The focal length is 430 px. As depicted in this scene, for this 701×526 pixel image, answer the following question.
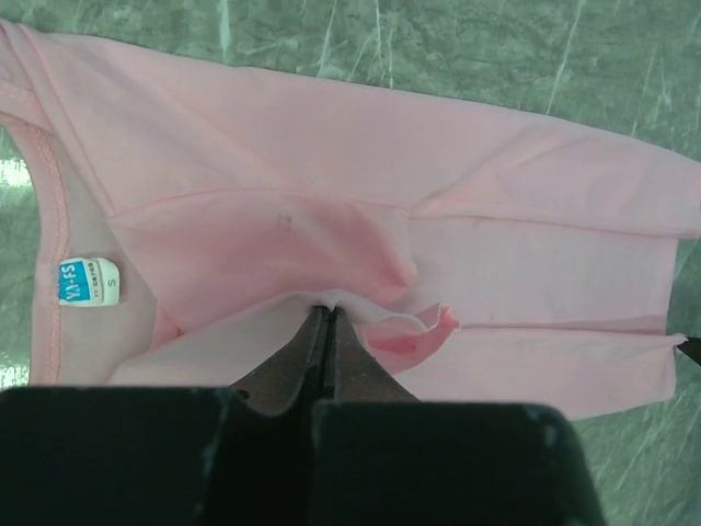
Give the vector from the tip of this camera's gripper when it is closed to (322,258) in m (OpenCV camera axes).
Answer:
(-0.011, -0.023, 0.129)

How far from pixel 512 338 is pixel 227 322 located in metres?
0.24

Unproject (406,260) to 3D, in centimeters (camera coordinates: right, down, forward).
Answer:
(4.1, -0.4, 30.3)

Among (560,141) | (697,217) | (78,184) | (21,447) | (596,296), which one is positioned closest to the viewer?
(21,447)

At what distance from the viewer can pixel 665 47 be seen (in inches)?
16.26

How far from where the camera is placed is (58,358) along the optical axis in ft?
0.72

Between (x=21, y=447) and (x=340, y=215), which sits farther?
(x=340, y=215)

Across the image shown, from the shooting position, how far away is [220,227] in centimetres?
24.8

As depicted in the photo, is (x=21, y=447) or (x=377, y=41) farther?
(x=377, y=41)

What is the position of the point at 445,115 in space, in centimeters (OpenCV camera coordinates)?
(6.9, -10.8, 30.7)

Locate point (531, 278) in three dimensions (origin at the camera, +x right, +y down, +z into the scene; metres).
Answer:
(0.158, 0.011, 0.369)

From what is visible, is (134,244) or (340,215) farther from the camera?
(340,215)

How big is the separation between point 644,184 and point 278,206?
0.37m

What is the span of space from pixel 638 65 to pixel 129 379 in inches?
19.47

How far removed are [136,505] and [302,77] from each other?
26.4 centimetres

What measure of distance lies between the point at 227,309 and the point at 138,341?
0.05 m

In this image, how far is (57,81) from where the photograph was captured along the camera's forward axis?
0.669 ft

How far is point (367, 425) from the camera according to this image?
0.03 m

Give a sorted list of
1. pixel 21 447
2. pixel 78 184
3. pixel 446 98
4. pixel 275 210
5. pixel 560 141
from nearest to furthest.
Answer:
pixel 21 447 → pixel 78 184 → pixel 275 210 → pixel 446 98 → pixel 560 141

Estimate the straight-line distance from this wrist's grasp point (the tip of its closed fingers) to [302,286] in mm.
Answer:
129

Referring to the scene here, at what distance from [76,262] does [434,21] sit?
271 mm

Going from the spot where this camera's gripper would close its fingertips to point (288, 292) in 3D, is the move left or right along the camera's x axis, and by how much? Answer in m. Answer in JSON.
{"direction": "left", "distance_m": 0.032}

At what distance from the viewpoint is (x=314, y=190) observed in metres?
0.27

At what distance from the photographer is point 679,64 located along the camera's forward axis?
42.6 centimetres

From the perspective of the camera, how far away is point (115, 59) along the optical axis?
0.702ft

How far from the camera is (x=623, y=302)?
1.423ft

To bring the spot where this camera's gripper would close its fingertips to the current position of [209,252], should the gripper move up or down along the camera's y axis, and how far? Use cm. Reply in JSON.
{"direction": "up", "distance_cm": 2.5}
